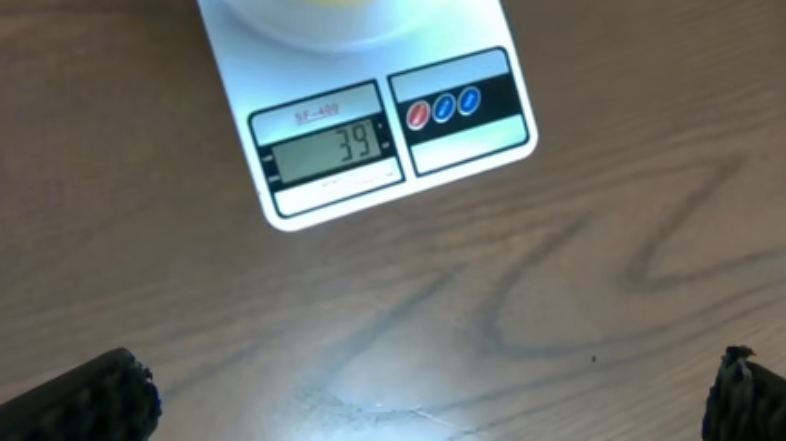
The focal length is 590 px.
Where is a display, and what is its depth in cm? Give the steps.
Location: (309, 156)
Opposite edges: (279, 165), (376, 137)
Apparent span = sqrt((376 - 279)**2 + (165 - 137)**2) = 101 px
Real span ~ 5.1 cm
Distance from the camera = focal length * real span / apparent span = 590 * 5.1 / 101 = 29.8 cm
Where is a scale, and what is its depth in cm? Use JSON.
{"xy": [382, 118], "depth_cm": 30.7}
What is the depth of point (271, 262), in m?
0.308
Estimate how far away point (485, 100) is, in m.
0.320
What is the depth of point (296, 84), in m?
0.297
